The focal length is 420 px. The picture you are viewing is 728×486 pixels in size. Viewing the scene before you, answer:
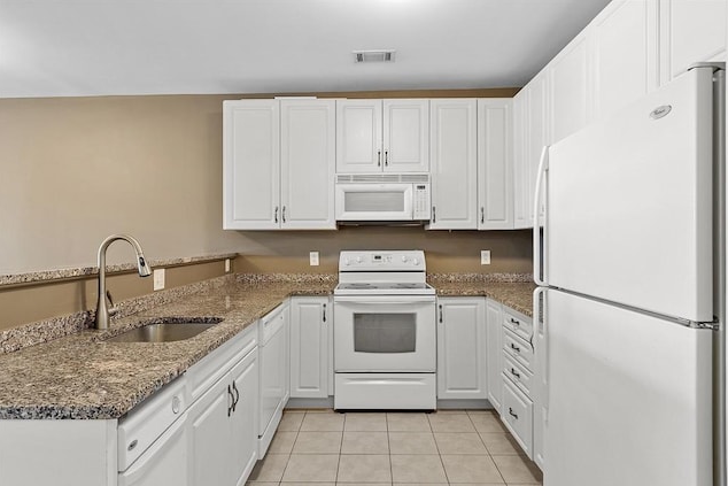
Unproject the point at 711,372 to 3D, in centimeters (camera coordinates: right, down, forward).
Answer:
(75, 28, 90)

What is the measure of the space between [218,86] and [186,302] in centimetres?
208

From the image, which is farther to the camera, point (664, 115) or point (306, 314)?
point (306, 314)

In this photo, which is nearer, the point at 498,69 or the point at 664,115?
the point at 664,115

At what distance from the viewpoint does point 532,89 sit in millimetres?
2908

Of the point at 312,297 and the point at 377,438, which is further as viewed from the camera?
the point at 312,297

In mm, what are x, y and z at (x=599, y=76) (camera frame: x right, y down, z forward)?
(1146, -808, 2019)

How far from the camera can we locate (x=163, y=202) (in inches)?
149

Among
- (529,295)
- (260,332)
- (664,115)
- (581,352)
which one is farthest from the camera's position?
(529,295)

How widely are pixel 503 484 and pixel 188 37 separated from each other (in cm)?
328

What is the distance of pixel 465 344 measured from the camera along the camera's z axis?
3.08 metres

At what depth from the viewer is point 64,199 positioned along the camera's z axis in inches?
149

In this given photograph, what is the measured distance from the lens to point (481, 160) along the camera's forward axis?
333cm

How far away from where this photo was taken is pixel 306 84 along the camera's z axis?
351cm

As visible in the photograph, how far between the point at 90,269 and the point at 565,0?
273 cm

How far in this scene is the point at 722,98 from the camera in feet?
2.93

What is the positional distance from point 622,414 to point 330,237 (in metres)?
2.81

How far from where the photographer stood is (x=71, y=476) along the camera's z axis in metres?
0.90

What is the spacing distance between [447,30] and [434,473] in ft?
8.65

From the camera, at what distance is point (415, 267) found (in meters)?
3.49

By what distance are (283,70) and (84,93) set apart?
1.92 m

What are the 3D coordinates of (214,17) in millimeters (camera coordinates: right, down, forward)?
(-901, -1353, 2506)

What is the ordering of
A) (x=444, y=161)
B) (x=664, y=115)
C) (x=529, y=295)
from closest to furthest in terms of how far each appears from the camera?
1. (x=664, y=115)
2. (x=529, y=295)
3. (x=444, y=161)
